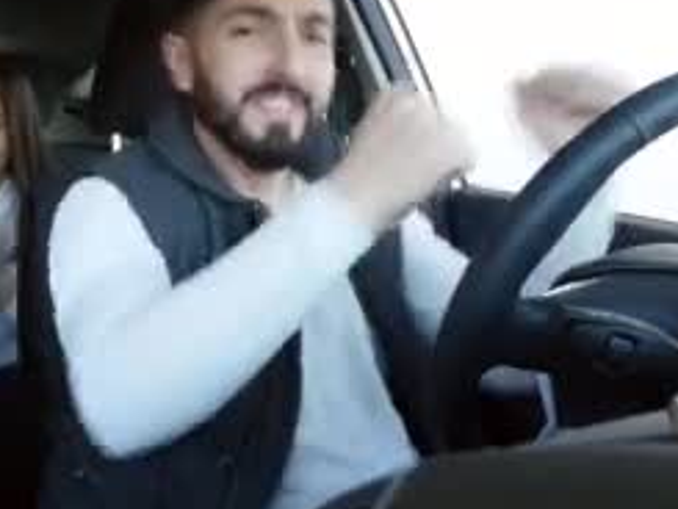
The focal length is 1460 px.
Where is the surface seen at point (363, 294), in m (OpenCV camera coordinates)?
(0.03, 0.05, 1.73)

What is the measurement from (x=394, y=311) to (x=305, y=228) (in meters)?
0.43

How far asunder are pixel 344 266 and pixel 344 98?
51.7 inches

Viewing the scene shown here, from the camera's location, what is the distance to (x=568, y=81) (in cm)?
190

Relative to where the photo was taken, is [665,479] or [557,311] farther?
[557,311]

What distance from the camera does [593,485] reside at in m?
0.51

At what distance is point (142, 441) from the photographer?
1.38m

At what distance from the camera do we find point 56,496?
1529mm

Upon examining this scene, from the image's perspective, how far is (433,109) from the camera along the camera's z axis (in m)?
1.32

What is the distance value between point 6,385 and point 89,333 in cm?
98

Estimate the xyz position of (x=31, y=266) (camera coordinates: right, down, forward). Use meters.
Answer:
(-0.35, 0.01, 1.63)

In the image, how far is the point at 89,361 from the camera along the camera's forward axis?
1.39 meters

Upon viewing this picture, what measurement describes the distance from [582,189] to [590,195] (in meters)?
0.01

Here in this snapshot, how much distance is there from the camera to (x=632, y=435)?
609 millimetres

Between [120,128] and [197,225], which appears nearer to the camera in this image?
[197,225]

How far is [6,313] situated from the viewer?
8.28 feet

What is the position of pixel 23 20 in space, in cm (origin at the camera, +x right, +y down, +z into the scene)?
(-65, -48, 295)

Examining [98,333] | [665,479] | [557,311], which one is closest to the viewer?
[665,479]

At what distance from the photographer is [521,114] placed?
2033mm

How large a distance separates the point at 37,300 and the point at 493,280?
67 centimetres

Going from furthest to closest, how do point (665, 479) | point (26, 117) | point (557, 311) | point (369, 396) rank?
point (26, 117) > point (369, 396) > point (557, 311) > point (665, 479)

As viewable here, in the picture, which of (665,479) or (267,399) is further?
(267,399)

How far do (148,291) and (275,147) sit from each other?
0.96 ft
